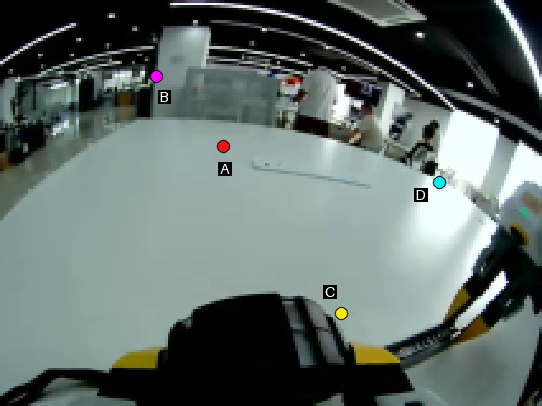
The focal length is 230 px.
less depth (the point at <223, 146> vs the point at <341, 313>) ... point at <341, 313>
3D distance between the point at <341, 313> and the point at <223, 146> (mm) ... 477
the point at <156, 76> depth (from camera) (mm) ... 3840
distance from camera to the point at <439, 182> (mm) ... 1102
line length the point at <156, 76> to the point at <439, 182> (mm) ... 5113
